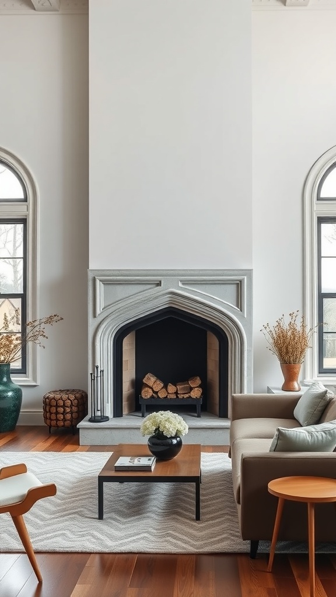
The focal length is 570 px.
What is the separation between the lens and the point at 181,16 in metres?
5.86

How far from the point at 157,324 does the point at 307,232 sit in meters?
1.93

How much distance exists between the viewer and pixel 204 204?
19.1 ft

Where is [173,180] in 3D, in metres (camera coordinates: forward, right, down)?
(5.84, 0.06, -1.21)

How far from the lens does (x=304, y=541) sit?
10.3 ft

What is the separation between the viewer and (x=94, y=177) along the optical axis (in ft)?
19.2

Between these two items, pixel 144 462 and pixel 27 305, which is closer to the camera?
pixel 144 462

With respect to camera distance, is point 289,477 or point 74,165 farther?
point 74,165

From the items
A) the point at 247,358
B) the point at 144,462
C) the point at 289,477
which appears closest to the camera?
the point at 289,477

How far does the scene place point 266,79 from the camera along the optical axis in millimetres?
6312

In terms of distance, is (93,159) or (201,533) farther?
(93,159)

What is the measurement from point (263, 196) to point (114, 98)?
1.91m

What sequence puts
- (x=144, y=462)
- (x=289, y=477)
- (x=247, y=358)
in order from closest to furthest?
1. (x=289, y=477)
2. (x=144, y=462)
3. (x=247, y=358)

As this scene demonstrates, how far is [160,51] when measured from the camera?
5875mm

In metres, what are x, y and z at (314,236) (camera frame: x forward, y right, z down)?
(6.29, 1.61, -0.68)

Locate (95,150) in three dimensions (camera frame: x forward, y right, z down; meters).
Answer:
(5.86, -0.74, -1.52)

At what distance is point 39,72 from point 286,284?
11.9ft

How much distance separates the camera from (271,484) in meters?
2.80

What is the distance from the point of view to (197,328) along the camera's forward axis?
629cm

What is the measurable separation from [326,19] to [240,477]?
5276mm

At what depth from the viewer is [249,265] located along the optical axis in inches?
228

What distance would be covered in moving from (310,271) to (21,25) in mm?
4236

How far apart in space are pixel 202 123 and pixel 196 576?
4383 millimetres
